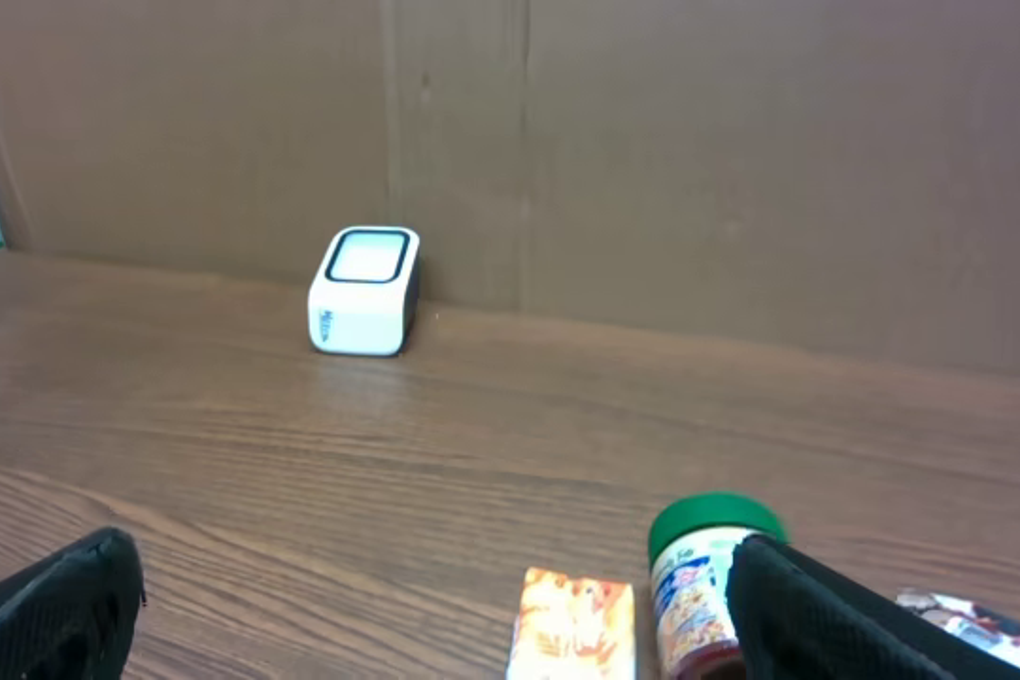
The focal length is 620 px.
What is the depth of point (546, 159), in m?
0.579
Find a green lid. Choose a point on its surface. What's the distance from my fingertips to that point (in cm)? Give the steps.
Where the fingertips would meet: at (436, 562), depth ~ 9.5 cm
Green lid: at (701, 510), depth ~ 28.5 cm
Ahead = object depth - fingertip depth = 28.5 - 9.5 = 19.0 cm
Right of the fingertips ~ 12.3 cm
Down from the fingertips ~ 4.6 cm
Straight-line distance = sqrt(ahead**2 + right**2 + down**2) = sqrt(19.0**2 + 12.3**2 + 4.6**2) = 23.1 cm
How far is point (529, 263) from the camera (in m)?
0.629
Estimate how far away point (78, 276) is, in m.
0.801
